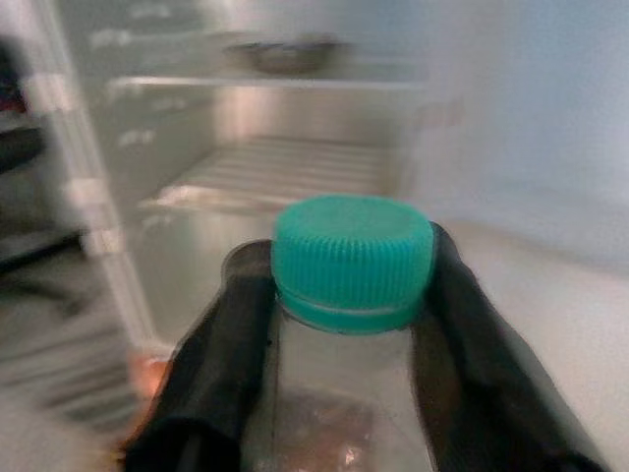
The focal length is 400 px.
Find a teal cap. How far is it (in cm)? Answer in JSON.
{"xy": [353, 257], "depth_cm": 6.5}
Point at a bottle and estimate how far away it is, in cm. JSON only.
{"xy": [349, 294], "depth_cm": 6.7}
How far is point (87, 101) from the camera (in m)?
0.458
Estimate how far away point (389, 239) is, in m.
0.067
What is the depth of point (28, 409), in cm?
82.6
